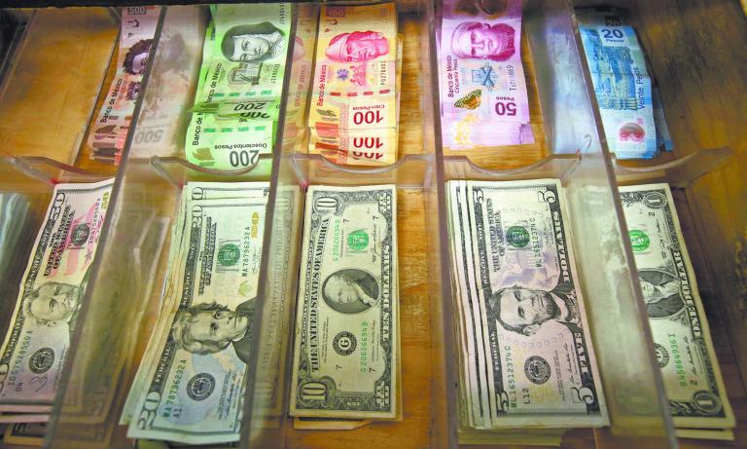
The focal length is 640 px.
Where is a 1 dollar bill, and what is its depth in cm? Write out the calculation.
Position in the image: (674, 309)
Opposite edges: (641, 186), (707, 428)
Span in the image = sqrt((707 - 641)^2 + (428 - 186)^2) = 251 px
Actual span ≈ 14.6 cm
Depth = focal length * actual span / span in the image = 640 * 14.6 / 251 = 37.2 cm
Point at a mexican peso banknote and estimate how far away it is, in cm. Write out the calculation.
Position in the image: (124, 84)
Opposite edges: (102, 160), (145, 6)
Span in the image = sqrt((145 - 102)^2 + (160 - 6)^2) = 160 px
Actual span ≈ 11.9 cm
Depth = focal length * actual span / span in the image = 640 * 11.9 / 160 = 47.6 cm
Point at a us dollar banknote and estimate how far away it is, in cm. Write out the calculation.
Position in the image: (204, 321)
Opposite edges: (179, 440), (231, 189)
Span in the image = sqrt((231 - 179)^2 + (440 - 189)^2) = 256 px
Actual span ≈ 15.2 cm
Depth = focal length * actual span / span in the image = 640 * 15.2 / 256 = 38.0 cm
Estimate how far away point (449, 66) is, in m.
0.47
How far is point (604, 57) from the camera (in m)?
0.46
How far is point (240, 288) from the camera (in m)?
0.39
